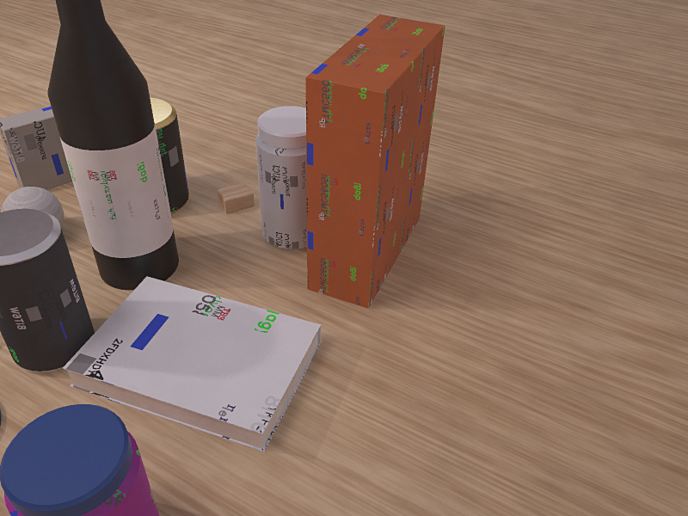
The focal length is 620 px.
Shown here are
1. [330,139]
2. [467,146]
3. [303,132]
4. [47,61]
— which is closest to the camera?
[330,139]

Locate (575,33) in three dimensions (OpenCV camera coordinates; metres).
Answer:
(0.435, -0.422, 1.168)

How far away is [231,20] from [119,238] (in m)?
0.75

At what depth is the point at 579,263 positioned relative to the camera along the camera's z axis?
0.64m

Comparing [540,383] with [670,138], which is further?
[670,138]

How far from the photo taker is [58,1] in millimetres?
445

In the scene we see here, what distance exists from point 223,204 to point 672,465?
0.49 m

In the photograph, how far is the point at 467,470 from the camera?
0.45 meters

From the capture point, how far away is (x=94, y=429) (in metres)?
0.35

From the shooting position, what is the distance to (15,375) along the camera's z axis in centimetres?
50.6

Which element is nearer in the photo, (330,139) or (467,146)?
(330,139)

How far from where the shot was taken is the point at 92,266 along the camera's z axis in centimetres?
61.3

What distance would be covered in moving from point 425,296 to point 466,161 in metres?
0.27

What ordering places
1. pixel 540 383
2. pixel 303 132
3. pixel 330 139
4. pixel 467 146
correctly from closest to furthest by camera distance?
pixel 330 139 < pixel 540 383 < pixel 303 132 < pixel 467 146

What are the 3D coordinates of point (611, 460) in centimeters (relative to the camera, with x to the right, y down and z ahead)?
(19.9, 15.1, 46.3)

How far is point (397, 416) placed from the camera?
0.49m

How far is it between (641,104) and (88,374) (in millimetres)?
855

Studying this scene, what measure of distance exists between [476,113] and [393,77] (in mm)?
467

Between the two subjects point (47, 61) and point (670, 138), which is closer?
point (670, 138)

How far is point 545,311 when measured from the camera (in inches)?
22.97

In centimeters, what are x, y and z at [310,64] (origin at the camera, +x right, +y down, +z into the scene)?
(-5.5, -31.7, 101.6)

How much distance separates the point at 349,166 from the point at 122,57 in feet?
0.64

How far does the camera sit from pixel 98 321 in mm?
556
